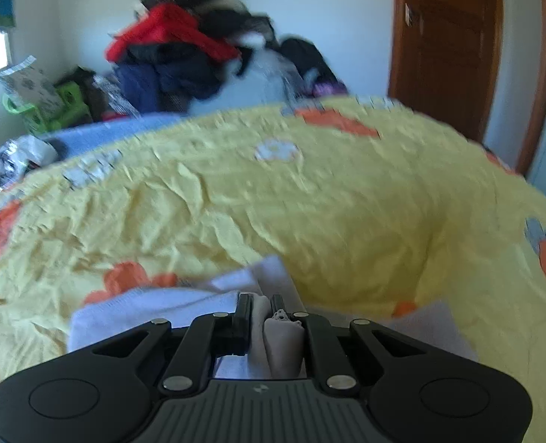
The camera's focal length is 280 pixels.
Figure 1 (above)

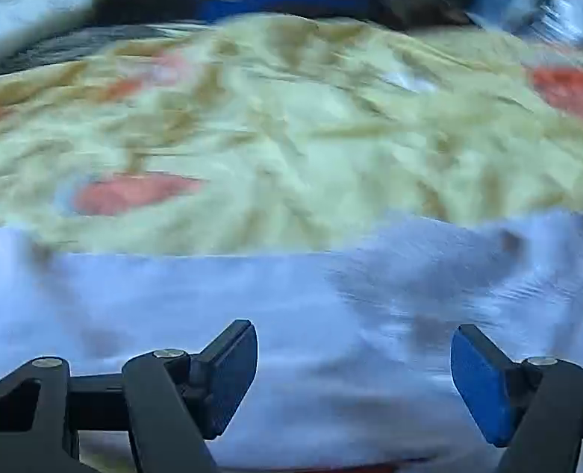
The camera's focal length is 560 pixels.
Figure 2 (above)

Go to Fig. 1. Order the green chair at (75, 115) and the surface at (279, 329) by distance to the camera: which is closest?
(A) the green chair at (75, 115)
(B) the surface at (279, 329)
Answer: (B) the surface at (279, 329)
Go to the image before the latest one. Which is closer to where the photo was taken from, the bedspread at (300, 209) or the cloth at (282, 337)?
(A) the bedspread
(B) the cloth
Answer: (B) the cloth
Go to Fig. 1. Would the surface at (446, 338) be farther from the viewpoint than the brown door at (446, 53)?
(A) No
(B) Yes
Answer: (A) No
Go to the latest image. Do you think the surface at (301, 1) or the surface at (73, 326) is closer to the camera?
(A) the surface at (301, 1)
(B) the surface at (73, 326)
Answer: (B) the surface at (73, 326)
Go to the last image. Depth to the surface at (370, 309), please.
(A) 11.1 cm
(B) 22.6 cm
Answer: (B) 22.6 cm
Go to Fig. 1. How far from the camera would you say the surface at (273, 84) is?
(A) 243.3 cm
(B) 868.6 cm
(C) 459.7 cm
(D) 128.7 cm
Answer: (D) 128.7 cm
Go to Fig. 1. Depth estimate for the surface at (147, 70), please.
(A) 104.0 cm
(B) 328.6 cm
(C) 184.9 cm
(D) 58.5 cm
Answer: (A) 104.0 cm
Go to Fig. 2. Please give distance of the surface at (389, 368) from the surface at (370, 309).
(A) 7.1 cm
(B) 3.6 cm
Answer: (B) 3.6 cm
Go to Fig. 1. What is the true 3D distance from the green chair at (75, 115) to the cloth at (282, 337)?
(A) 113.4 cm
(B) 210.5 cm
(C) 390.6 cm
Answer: (B) 210.5 cm
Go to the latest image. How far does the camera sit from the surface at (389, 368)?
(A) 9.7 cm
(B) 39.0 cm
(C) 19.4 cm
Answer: (C) 19.4 cm
